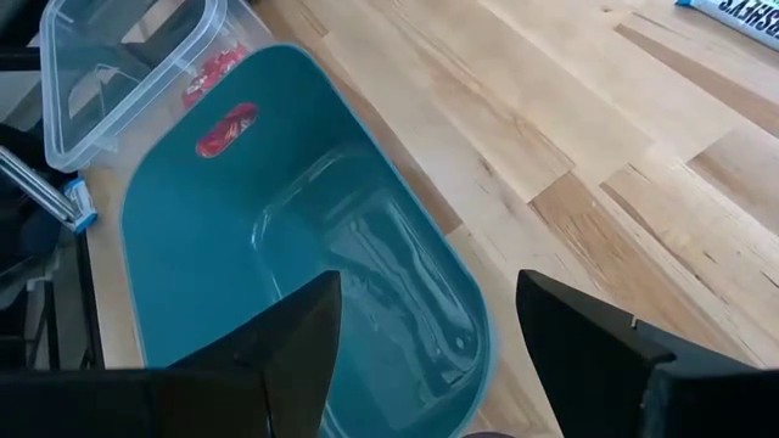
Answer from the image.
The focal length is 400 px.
the teal tub at [304, 243] offset left or right of the fingertips: left 9cm
the teal tub at [304, 243] forward distance from tips along the gripper's pointing direction: 23cm
